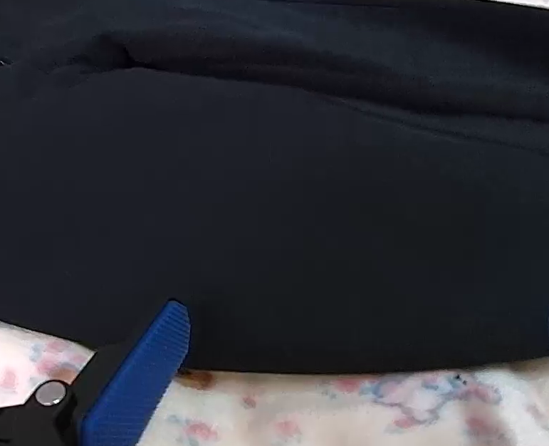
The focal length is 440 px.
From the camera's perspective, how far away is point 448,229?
16.3 cm

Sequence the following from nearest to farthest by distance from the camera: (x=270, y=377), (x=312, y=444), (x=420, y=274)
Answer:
(x=312, y=444)
(x=270, y=377)
(x=420, y=274)

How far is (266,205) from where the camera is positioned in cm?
16.8

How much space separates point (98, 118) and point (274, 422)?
15.7 centimetres

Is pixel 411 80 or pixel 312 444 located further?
pixel 411 80

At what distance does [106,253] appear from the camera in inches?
5.68

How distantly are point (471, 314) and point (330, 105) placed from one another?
138 mm

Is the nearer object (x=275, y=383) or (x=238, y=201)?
(x=275, y=383)

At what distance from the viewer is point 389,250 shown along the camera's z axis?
0.15 metres

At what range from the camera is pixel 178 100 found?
21.5 cm

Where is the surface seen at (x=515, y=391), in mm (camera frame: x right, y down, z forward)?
(74, 57, 118)

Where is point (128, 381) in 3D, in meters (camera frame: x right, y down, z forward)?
(-0.032, 0.033, 0.085)

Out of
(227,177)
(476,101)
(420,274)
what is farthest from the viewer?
(476,101)

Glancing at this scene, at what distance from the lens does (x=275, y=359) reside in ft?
0.42

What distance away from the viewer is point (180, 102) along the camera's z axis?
8.45 inches

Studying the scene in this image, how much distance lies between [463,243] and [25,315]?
16.0 cm

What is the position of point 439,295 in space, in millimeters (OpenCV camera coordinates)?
(56, 26, 142)

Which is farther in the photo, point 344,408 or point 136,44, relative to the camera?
point 136,44

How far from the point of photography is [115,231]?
0.498 feet

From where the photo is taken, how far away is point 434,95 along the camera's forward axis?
0.25 meters

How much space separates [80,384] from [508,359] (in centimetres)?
12.7

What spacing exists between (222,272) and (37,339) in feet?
0.22

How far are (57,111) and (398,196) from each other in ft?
0.56
